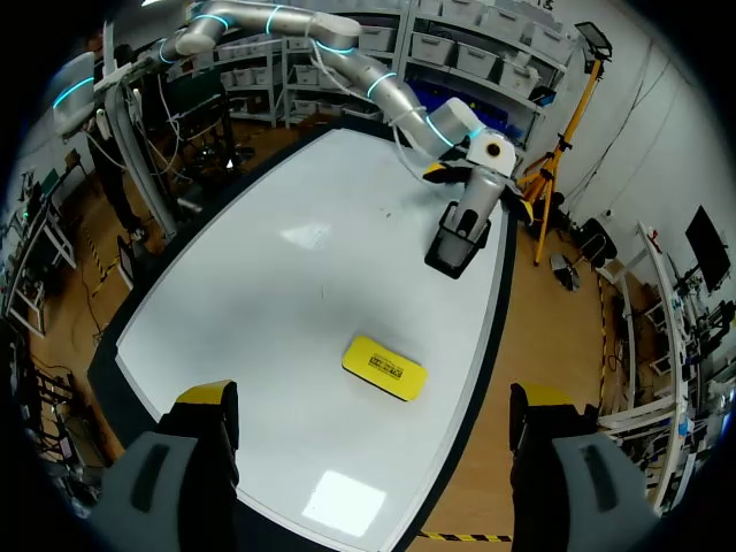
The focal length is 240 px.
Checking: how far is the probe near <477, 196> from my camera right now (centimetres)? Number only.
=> 28.8
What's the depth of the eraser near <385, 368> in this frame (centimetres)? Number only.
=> 30.0
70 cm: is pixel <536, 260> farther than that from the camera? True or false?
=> True
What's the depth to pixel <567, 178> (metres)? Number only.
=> 1.682
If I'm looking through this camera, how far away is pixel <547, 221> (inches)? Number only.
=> 61.7
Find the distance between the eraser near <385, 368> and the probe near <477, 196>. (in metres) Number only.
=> 0.258
